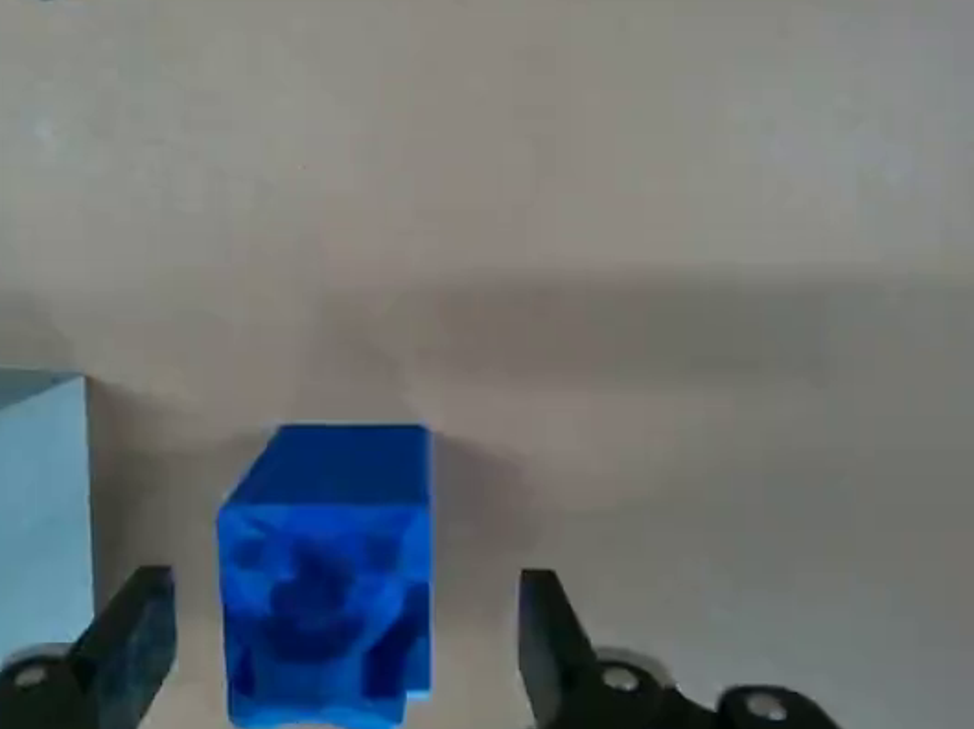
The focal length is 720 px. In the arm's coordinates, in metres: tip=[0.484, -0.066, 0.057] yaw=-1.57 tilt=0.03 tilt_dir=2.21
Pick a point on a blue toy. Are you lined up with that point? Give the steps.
Blue toy: pixel (324, 573)
Spot straight below the gripper: (350, 589)
Error right in the picture ≈ -0.004 m
Error up in the picture ≈ 0.009 m
Picture right, in the arm's axes = (cos(yaw), sin(yaw)) = (cos(-1.57), sin(-1.57)) = (0.001, -1.000)
Picture up, in the arm's axes = (-sin(yaw), cos(yaw)) = (1.000, 0.001)
Move = error right * picture right + error up * picture up = -0.004 * (0.001, -1.000) + 0.009 * (1.000, 0.001) = (0.009, 0.004) m
New position = tip + move = (0.484, -0.066) + (0.009, 0.004) = (0.493, -0.062) m
Distance to move = sqrt(0.009^2 + 0.004^2) = 0.010 m
Lined up (within 0.02 m)? 0.010 < 0.02, so yes
